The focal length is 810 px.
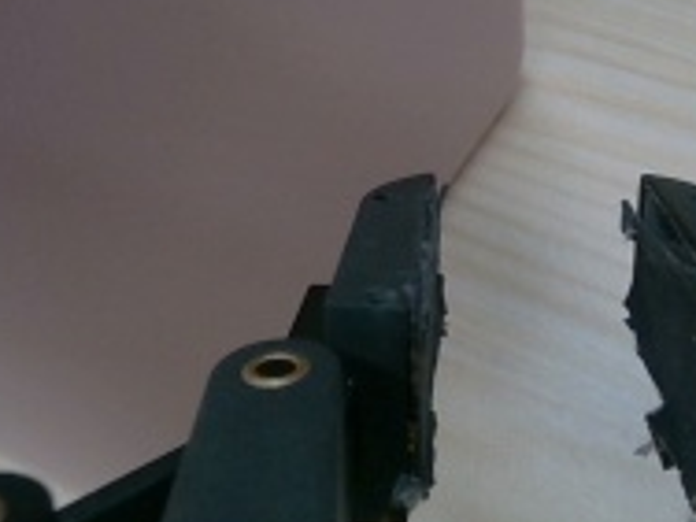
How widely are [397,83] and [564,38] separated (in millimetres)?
80

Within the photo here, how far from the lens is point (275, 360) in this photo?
7.5cm

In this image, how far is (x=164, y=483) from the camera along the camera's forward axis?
7.3cm

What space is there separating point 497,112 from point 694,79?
0.053 metres

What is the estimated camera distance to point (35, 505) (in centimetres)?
6.5

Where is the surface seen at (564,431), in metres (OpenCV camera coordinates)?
(0.044, 0.034, 0.161)

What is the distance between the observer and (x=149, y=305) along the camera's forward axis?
0.113 meters

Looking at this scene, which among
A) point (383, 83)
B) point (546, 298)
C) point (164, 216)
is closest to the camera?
point (164, 216)

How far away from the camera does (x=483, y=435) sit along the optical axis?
165 millimetres

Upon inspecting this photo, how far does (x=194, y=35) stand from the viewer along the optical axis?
0.328 ft

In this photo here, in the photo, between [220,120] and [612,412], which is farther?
[612,412]

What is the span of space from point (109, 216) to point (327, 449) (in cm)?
6.7

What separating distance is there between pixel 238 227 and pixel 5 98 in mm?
48

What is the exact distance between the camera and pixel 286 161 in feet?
0.425

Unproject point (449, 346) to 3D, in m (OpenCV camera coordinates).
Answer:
(0.023, 0.018, 0.176)

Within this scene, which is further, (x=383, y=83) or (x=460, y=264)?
(x=460, y=264)

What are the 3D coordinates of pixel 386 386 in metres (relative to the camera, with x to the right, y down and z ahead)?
(0.004, 0.012, 0.079)

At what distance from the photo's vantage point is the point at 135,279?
0.128 meters

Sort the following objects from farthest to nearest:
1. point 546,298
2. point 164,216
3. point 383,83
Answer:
point 546,298 → point 383,83 → point 164,216

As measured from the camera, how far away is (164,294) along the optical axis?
113 millimetres

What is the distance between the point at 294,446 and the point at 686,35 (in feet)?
0.619

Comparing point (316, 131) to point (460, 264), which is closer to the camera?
point (316, 131)

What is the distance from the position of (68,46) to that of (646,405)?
0.128m
